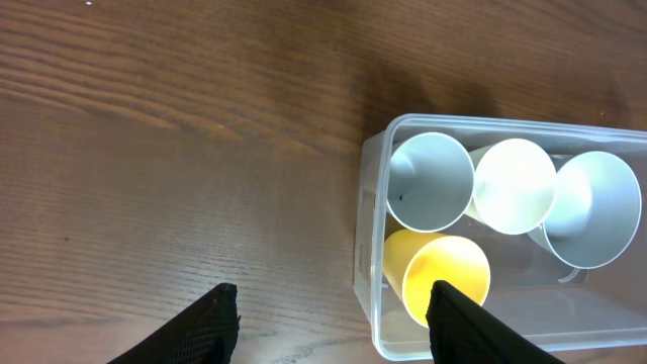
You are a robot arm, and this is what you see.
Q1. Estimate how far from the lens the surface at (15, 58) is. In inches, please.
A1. 10.7 in

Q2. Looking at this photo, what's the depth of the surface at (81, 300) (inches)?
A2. 11.5 in

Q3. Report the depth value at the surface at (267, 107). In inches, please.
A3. 12.4 in

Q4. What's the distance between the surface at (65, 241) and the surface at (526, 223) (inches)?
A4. 15.7 in

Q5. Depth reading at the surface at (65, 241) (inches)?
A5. 11.3 in

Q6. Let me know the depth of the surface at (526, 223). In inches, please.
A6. 10.8 in

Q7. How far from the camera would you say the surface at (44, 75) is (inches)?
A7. 10.9 in

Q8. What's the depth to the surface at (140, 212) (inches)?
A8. 11.7 in

